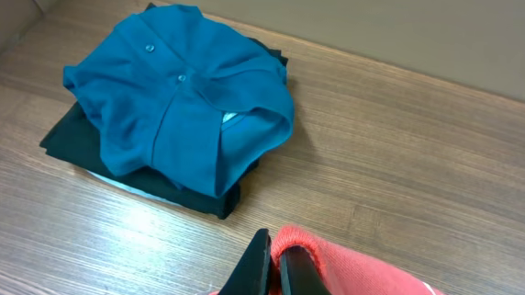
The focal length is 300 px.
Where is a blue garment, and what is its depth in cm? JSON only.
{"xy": [174, 72], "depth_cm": 38.0}
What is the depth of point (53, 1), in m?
0.573
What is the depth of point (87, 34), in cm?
53.9
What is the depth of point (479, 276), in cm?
38.0
